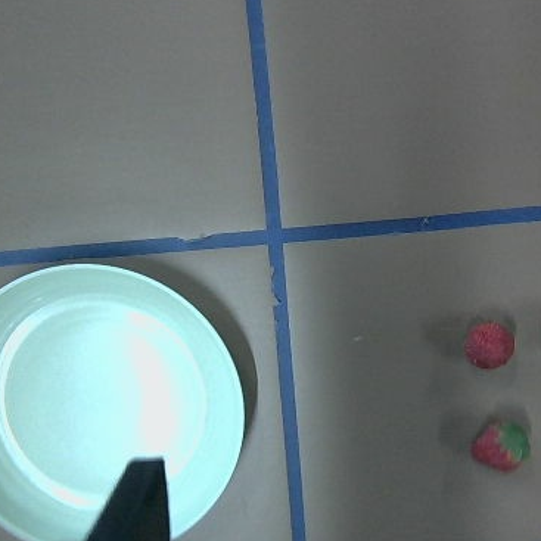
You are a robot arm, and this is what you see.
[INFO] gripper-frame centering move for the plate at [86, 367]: left: 7.0 in, down: 2.6 in
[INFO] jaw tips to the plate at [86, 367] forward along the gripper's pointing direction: 11.6 in
